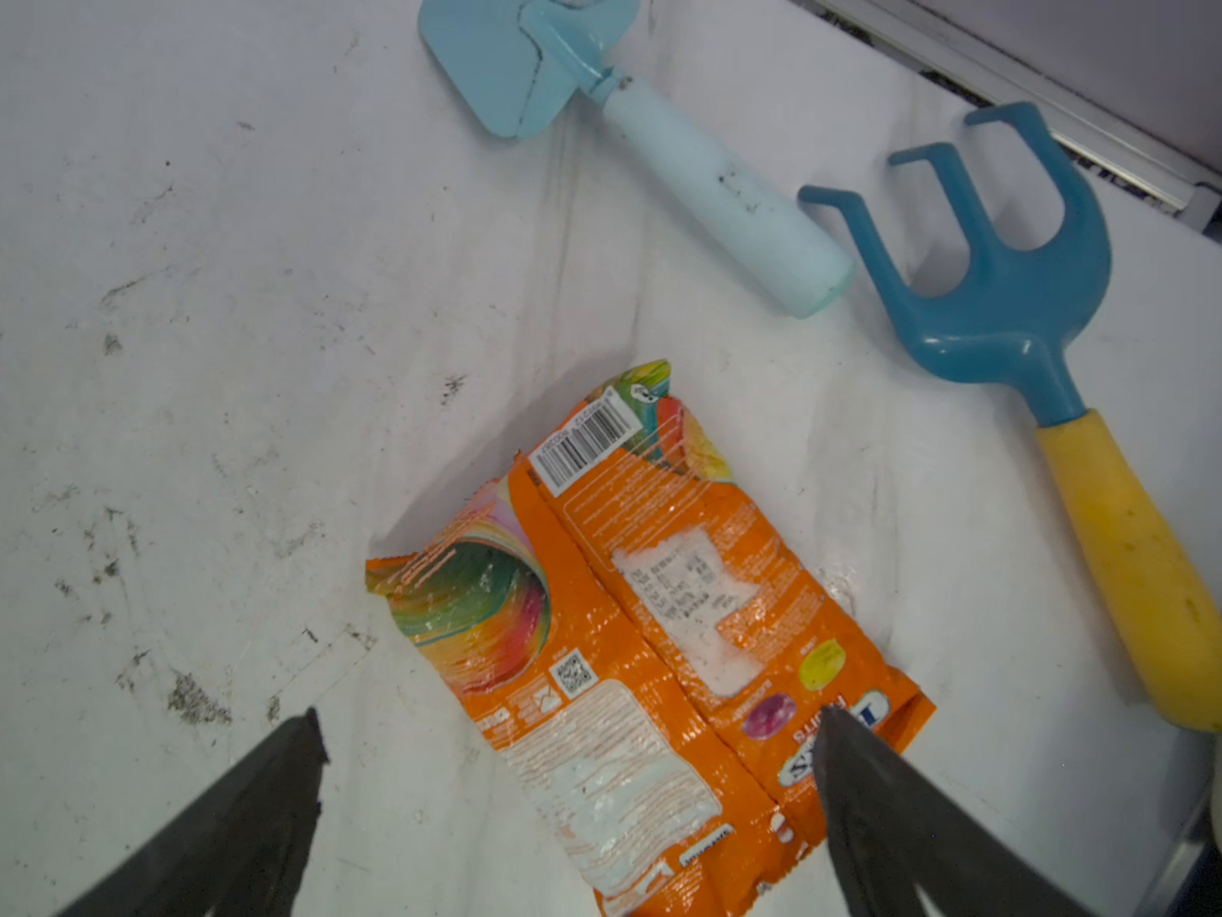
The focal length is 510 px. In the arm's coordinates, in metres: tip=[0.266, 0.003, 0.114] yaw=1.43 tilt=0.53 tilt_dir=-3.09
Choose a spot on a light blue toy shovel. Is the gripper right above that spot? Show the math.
Light blue toy shovel: at (516, 52)
Where the gripper would land: (586, 634)
Gap right in the picture ≈ -0.028 m
Gap up in the picture ≈ 0.188 m
Picture right, in the arm's axes = (cos(yaw), sin(yaw)) = (cos(1.43), sin(1.43)) = (0.140, 0.990)
Picture up, in the arm's axes = (-sin(yaw), cos(yaw)) = (-0.990, 0.140)
Move = gap right * picture right + gap up * picture up = -0.028 * (0.140, 0.990) + 0.188 * (-0.990, 0.140) = (-0.190, -0.001) m
New position = tip + move = (0.266, 0.003) + (-0.190, -0.001) = (0.076, 0.002) m
Length of the move = sqrt((-0.190)^2 + (-0.001)^2) = 0.190 m
Lined up (within 0.02 m)? 0.190 >= 0.02, so no
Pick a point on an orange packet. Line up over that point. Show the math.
Orange packet: at (765, 651)
Where the gripper would land: (586, 634)
Gap right in the picture ≈ 0.056 m
Gap up in the picture ≈ -0.004 m
Picture right, in the arm's axes = (cos(yaw), sin(yaw)) = (cos(1.43), sin(1.43)) = (0.140, 0.990)
Picture up, in the arm's axes = (-sin(yaw), cos(yaw)) = (-0.990, 0.140)
Move = gap right * picture right + gap up * picture up = 0.056 * (0.140, 0.990) + (-0.004) * (-0.990, 0.140) = (0.012, 0.055) m
New position = tip + move = (0.266, 0.003) + (0.012, 0.055) = (0.278, 0.058) m
Length of the move = sqrt(0.012^2 + 0.055^2) = 0.056 m
Lined up before the move (within 0.02 m)? 0.056 >= 0.02, so no
